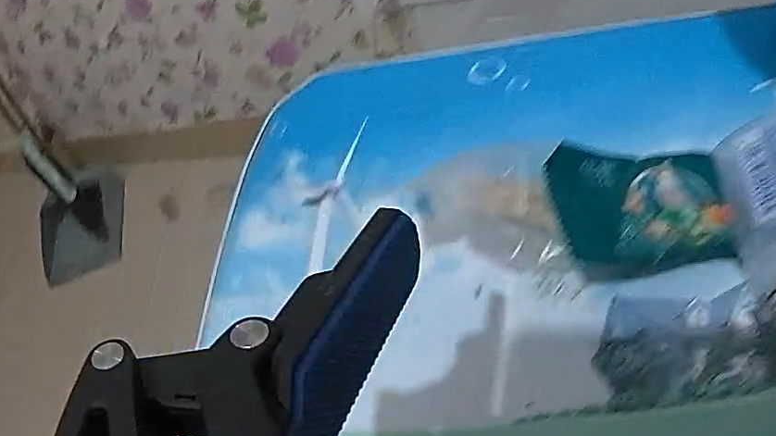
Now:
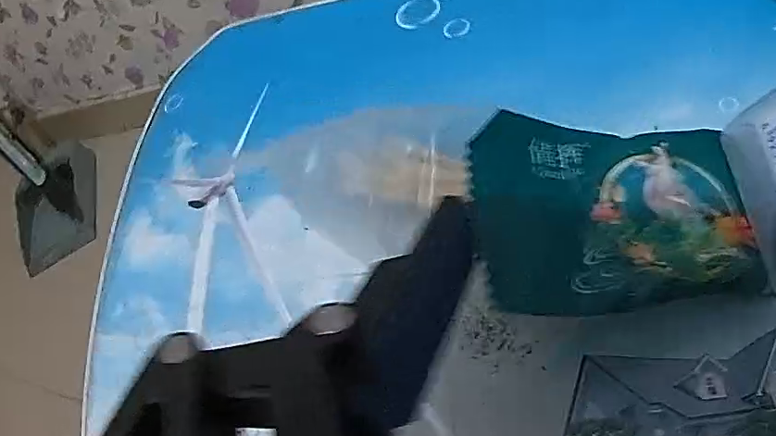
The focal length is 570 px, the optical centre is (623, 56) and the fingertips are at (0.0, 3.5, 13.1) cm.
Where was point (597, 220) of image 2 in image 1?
[626, 212]
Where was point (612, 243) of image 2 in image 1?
[636, 226]
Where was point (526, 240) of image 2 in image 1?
[582, 225]
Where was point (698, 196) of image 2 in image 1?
[692, 193]
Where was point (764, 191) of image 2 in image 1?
[739, 191]
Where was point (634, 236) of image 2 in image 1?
[650, 221]
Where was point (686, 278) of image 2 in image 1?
[684, 246]
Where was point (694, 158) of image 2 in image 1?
[690, 169]
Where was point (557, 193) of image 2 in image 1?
[600, 195]
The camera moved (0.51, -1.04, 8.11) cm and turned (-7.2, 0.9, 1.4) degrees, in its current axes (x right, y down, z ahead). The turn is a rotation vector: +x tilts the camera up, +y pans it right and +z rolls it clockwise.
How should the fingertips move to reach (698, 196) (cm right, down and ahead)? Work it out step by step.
Same point in image 1: (692, 193)
Lens distortion: small
Corrected for the turn = (692, 193) rotated by (7.2, -0.9, -1.4) degrees = (684, 117)
Shift in y = 117 − 196 = -79 px
Pixels from centre = 117 − 56 = 61 px
Depth = (focal length × move down − pixels from centre × move ahead) ÷ shift = (570 × (-1.04) − 61 × 8.11) ÷ (-79) = (-592.8 − 494.71) ÷ (-79) = -1087.51 ÷ (-79) = 13.8 cm
Right of the camera = (x − centre x) × depth ÷ focal length = (698 − 623) × 13.8 ÷ 570 = 1.8 cm
Down from the camera = (y − centre y) × depth ÷ focal length = (196 − 56) × 13.8 ÷ 570 = 3.4 cm
Offset = (right, down, depth) − fingertips = (1.8, 3.4, 13.8) − (0.0, 3.5, 13.1) = (1.8, -0.1, 0.7) cm
Is that point where the fingertips would close? maybe
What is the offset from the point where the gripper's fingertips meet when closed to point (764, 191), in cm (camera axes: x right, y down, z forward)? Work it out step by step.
Same point in image 1: (739, 191)
Lens distortion: small
Corrected for the turn = (739, 191) rotated by (7.2, -0.9, -1.4) degrees = (730, 114)
Shift in y = 114 − 191 = -77 px
Pixels from centre = 114 − 56 = 58 px
Depth = (focal length × move down − pixels from centre × move ahead) ÷ shift = (570 × (-1.04) − 58 × 8.11) ÷ (-77) = (-592.8 − 470.38) ÷ (-77) = -1063.18 ÷ (-77) = 13.8 cm
Right of the camera ≈ 3.6 cm
Down from the camera ≈ 3.4 cm
Offset = (right, down, depth) − fingertips = (3.6, 3.4, 13.8) − (0.0, 3.5, 13.1) = (3.6, -0.1, 0.7) cm
Is that point where the fingertips would close? maybe
